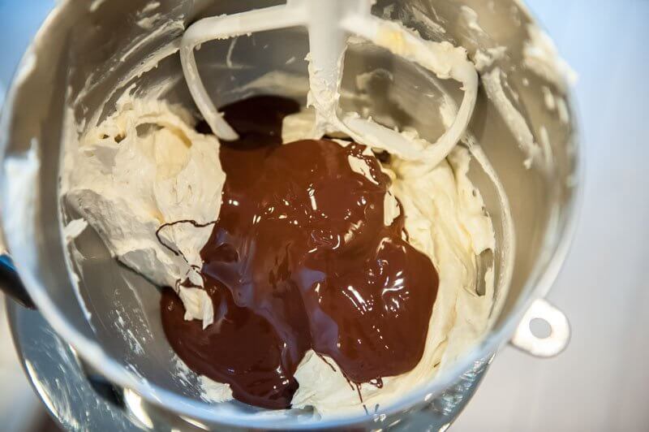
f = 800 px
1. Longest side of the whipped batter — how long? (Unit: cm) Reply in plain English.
Measured along its longest side, the whipped batter is about 19.2 cm.
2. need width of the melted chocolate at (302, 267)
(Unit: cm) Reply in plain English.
To fit around the melted chocolate at (302, 267), the fingers should spread 13.3 cm.
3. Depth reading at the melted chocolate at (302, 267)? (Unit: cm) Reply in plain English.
The camera is separated from the melted chocolate at (302, 267) by 34.8 cm.
